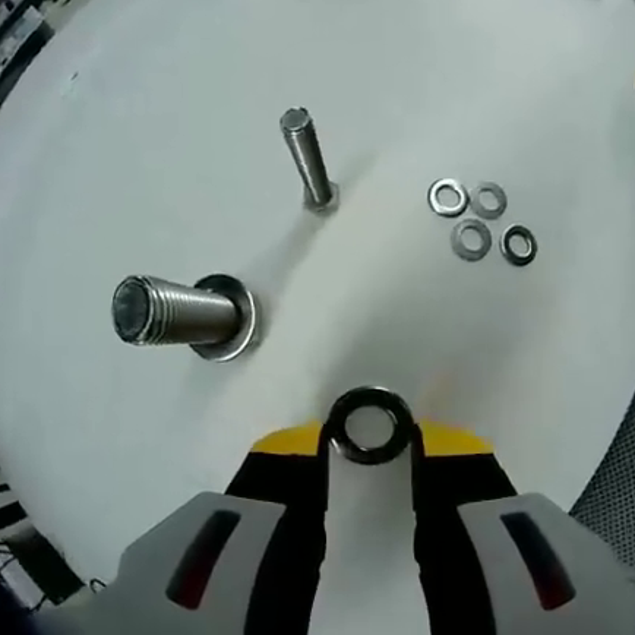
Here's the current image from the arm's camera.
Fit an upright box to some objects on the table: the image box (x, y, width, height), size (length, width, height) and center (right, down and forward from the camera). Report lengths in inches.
- large silver bolt: [279, 107, 59, 105], [0.6, 0.4, 2.4], [-0.1, -2.1, 4.1] in
- large silver bolt: [111, 275, 147, 86], [1.3, 1.0, 2.7], [-1.6, 0.0, 4.1] in

